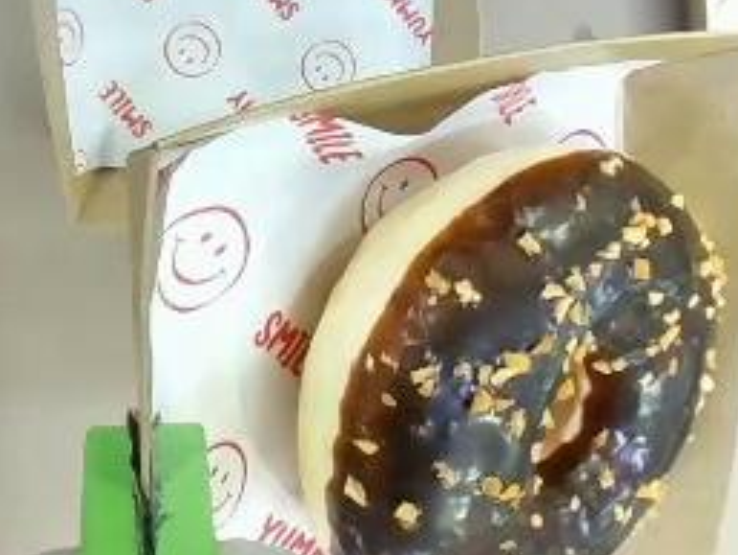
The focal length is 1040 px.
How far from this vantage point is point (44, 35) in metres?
0.295

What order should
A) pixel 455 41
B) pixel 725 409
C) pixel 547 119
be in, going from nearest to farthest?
1. pixel 547 119
2. pixel 725 409
3. pixel 455 41

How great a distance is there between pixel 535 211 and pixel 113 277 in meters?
0.207

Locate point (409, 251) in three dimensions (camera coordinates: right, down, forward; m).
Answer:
(0.006, -0.004, 0.163)

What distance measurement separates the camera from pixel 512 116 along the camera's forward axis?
0.588ft

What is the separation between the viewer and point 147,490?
129 millimetres

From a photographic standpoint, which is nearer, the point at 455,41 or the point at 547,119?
the point at 547,119

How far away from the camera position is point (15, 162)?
0.320m

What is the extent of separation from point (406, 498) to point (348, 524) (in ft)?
0.034

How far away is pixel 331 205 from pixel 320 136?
0.039ft

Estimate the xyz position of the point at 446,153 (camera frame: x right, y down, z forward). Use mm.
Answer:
(13, -20, 174)

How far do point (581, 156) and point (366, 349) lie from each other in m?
0.051

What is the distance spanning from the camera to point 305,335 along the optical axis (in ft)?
0.561

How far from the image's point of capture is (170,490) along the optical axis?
12.8cm

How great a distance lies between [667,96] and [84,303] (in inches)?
8.62

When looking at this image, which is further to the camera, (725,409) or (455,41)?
(455,41)

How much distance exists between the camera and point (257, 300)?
16.2cm

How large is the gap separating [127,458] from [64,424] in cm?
23.5

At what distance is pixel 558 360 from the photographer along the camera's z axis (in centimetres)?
17.4

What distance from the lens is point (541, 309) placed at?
170mm

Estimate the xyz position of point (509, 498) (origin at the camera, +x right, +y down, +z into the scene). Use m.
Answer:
(0.025, 0.038, 0.177)

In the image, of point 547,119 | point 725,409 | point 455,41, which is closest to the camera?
point 547,119
